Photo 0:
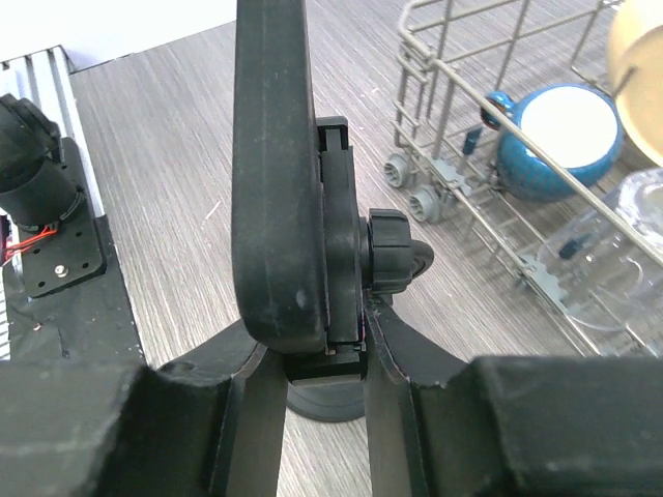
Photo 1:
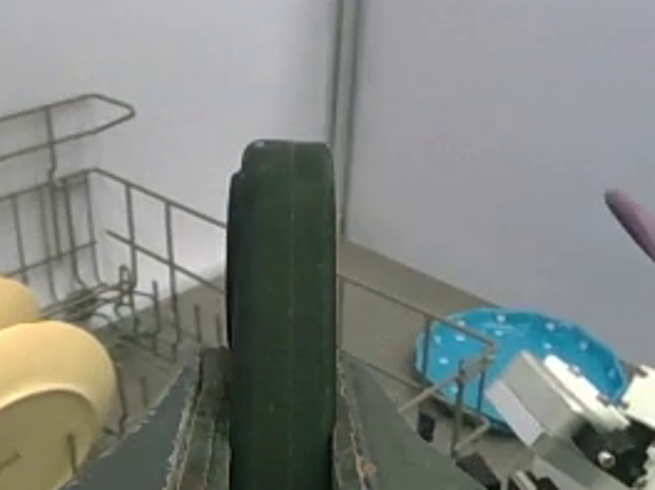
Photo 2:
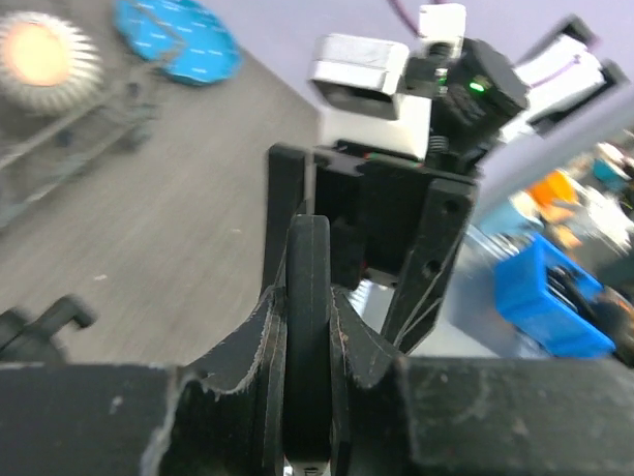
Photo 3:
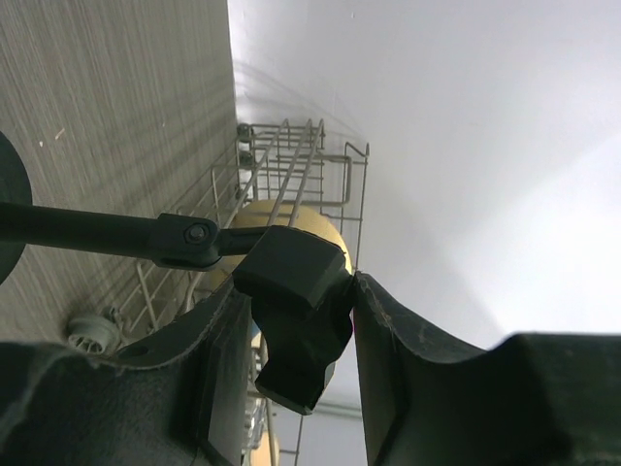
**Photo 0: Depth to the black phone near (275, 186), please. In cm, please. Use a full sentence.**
Relative to the camera, the black phone near (275, 186) sits at a depth of 6.2cm.

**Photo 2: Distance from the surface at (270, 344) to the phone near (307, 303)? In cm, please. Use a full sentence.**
The straight-line distance between the phone near (307, 303) and the surface at (270, 344) is 2.5cm.

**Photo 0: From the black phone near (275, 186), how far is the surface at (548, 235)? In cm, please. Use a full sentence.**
The distance of the black phone near (275, 186) from the surface at (548, 235) is about 37.1cm.

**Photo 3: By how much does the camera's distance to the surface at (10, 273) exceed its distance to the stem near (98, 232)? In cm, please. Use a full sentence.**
With the stem near (98, 232) set to zero depth, the surface at (10, 273) sits at 6.0cm.

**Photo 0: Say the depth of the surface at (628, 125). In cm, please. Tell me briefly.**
The surface at (628, 125) lies at roughly 35.1cm from the camera.

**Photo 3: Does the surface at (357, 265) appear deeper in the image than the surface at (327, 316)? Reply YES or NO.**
YES

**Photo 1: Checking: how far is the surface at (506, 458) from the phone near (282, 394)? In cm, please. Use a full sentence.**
The distance separating the surface at (506, 458) and the phone near (282, 394) is roughly 76.5cm.

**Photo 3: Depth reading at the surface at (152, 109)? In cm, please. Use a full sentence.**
Seen from the camera, the surface at (152, 109) lies at a depth of 37.0cm.

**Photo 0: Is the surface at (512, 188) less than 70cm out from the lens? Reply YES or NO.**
YES

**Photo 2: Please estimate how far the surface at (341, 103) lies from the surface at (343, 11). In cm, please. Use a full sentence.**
From the surface at (341, 103) to the surface at (343, 11) it is 57.7cm.

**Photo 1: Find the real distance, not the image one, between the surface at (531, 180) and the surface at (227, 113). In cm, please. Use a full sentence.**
From the surface at (531, 180) to the surface at (227, 113) it is 33.8cm.

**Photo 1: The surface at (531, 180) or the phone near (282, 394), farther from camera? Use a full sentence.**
Comparing how far the surface at (531, 180) and the phone near (282, 394) are from the camera, the farther is the surface at (531, 180).

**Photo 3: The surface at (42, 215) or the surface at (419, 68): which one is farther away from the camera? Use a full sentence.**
Of the surface at (42, 215) and the surface at (419, 68), the more distant from the viewpoint is the surface at (419, 68).

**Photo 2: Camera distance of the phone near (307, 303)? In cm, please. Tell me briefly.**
The phone near (307, 303) is at a depth of 11.2cm.

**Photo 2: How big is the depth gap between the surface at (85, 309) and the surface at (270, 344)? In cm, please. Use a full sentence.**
The front-to-back separation from the surface at (270, 344) back to the surface at (85, 309) is 16.1cm.

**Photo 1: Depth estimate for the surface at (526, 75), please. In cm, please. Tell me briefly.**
The surface at (526, 75) sits 101.4cm from the camera.

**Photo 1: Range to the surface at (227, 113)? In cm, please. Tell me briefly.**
The depth of the surface at (227, 113) is 108.2cm.

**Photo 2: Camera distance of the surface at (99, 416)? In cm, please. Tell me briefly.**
The surface at (99, 416) is at a depth of 3.1cm.

